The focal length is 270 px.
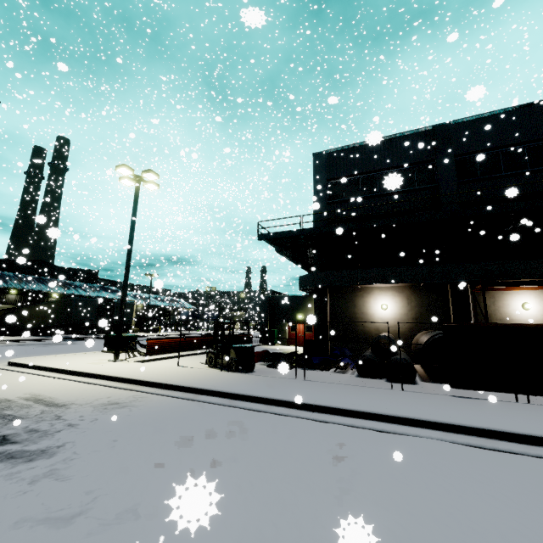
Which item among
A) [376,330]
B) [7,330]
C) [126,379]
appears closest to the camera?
[126,379]

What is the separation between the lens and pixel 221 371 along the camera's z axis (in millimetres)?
11242

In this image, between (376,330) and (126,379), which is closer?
(126,379)

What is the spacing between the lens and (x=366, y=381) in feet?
34.8

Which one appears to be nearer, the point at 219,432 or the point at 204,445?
the point at 204,445

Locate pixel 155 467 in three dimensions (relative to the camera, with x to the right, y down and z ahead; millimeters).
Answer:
(-1800, 3039, 4219)

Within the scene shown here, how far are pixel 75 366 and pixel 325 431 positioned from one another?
11.1 metres

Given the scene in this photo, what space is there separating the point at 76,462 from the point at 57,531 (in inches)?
63.4

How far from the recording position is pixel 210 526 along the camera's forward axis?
118 inches

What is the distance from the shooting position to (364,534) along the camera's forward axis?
1020mm

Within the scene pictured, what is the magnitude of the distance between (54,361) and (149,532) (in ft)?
45.0

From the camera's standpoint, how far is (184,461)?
437cm

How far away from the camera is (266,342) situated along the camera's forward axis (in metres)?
27.2

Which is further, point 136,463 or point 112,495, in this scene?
point 136,463

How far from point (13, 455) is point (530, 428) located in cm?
942

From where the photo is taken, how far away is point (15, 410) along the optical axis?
673 cm

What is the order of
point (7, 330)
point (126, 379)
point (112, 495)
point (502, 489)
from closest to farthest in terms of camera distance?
point (112, 495)
point (502, 489)
point (126, 379)
point (7, 330)

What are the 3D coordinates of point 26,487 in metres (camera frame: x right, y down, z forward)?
(-3.28, 2.89, 3.63)

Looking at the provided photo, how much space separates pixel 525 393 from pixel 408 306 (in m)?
9.34

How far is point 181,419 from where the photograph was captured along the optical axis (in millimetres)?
6305

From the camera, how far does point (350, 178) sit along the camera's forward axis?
64.2 feet

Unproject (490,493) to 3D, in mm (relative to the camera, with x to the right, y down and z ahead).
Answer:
(3025, 3060, 3744)

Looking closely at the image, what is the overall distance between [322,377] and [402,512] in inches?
319
